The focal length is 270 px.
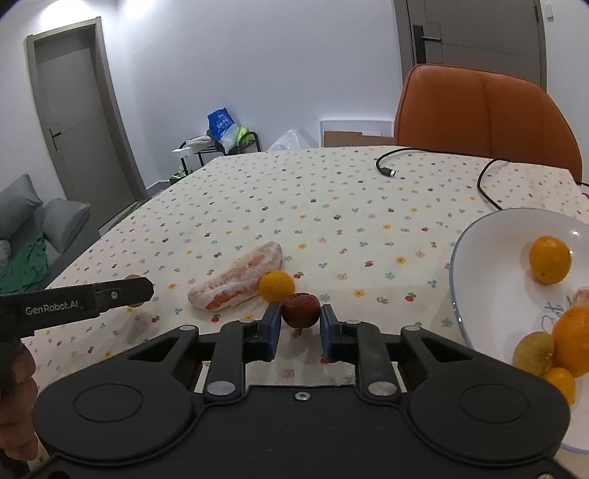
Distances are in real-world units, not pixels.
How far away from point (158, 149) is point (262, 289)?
266.9 centimetres

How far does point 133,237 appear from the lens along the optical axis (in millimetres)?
321

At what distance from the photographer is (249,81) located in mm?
1604

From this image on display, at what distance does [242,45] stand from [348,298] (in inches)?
74.71

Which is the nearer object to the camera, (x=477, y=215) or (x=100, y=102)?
(x=477, y=215)

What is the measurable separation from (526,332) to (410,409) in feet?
0.497

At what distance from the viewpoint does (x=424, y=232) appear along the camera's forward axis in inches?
9.35

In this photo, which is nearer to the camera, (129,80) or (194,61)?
(194,61)

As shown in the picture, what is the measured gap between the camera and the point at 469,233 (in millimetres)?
170

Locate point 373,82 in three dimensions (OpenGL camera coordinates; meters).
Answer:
(0.409, 0.928, -1.349)

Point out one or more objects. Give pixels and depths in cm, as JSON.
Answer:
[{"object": "plate", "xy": [490, 295], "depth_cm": 15.5}, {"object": "red fruit", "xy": [301, 310], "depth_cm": 13.5}]

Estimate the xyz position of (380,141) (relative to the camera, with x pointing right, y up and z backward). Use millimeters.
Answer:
(456, 599, -1486)

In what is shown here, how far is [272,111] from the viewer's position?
168.6 centimetres

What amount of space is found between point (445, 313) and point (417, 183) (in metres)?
0.206

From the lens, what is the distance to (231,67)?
61.89 inches

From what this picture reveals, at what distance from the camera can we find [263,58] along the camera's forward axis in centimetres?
146.6

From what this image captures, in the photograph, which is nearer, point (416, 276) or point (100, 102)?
point (416, 276)

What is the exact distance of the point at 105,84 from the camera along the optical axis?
170.5 cm
